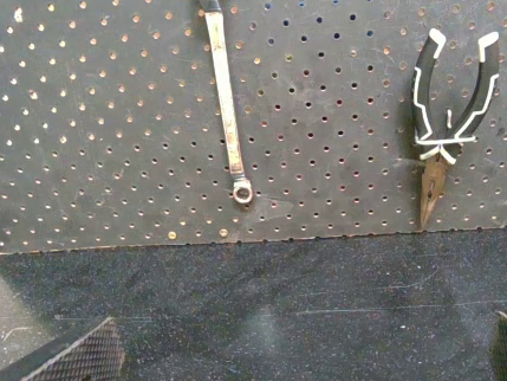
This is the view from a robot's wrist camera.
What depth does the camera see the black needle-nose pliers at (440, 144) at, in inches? about 12.1 inches
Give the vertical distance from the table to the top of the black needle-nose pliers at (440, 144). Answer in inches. about 7.0 inches
